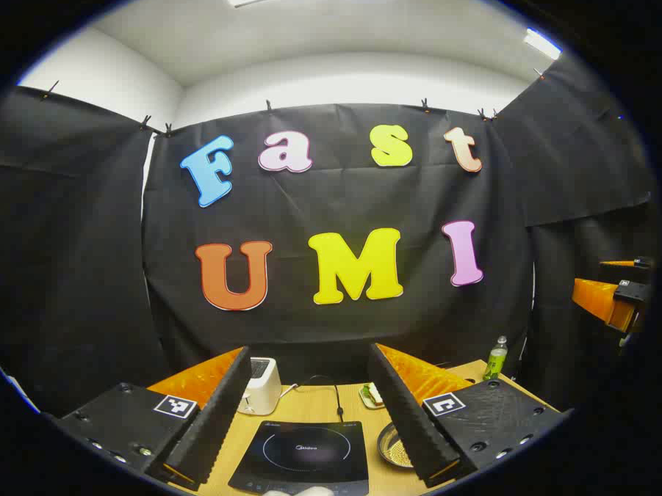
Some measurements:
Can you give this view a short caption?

Gripper over a tabletop cooking setup

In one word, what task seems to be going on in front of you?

Cooking

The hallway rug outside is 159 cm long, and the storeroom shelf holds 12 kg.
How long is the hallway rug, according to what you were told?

159 cm

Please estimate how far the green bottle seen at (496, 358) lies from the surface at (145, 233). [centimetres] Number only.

145.9

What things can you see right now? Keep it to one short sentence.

I can see colourful letters on a black curtain, a black cooktop, a white toaster, a bottle, a pan or bowl and gripper fingers.

